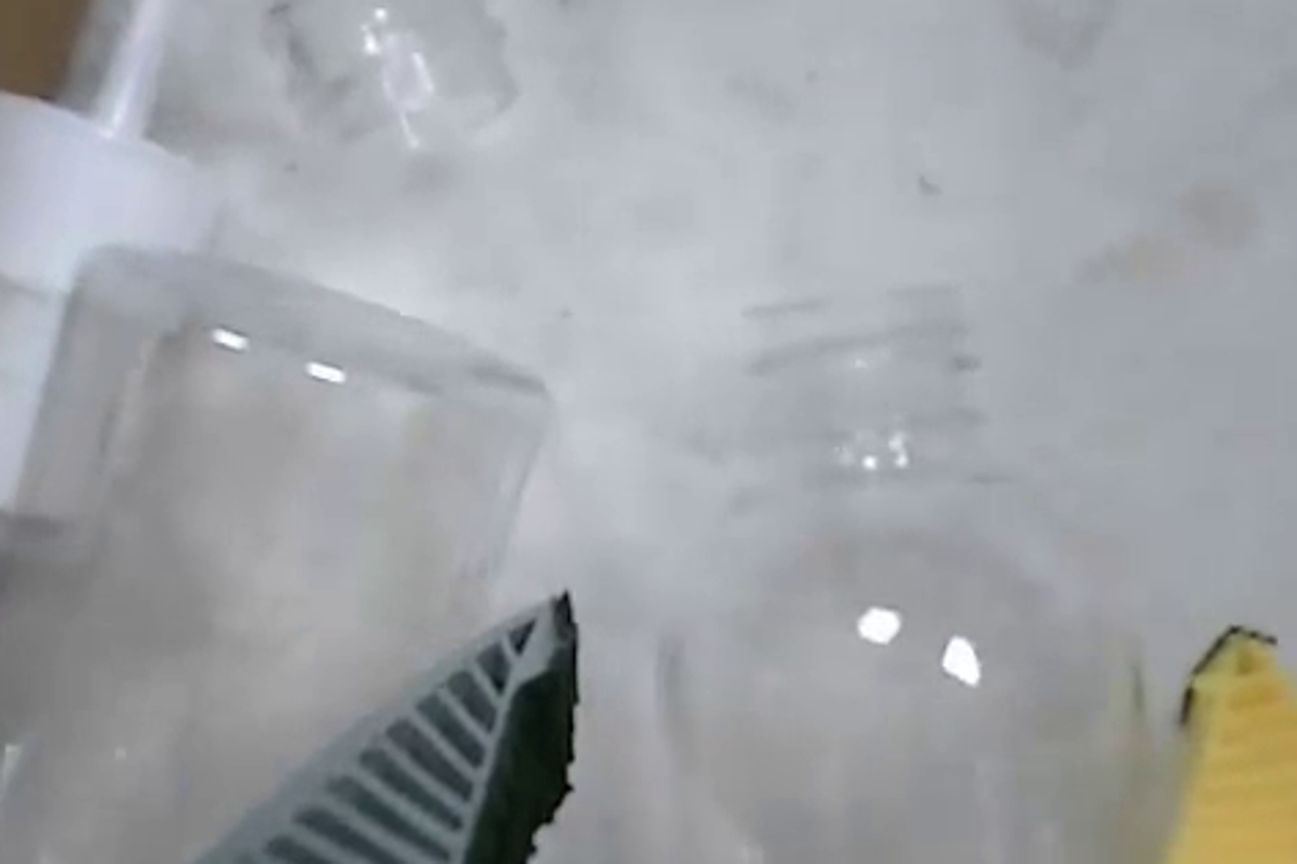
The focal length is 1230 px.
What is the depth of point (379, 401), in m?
0.140
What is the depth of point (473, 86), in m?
0.135
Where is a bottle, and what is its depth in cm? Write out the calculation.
Location: (903, 714)
Edges: (666, 726), (1135, 679)
Span in pixels = sqrt((1135 - 666)^2 + (726 - 679)^2) = 471 px
Actual span: about 4.9 cm
Distance = focal length * actual span / span in pixels = 1230 * 4.9 / 471 = 12.8 cm
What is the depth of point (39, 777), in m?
0.149
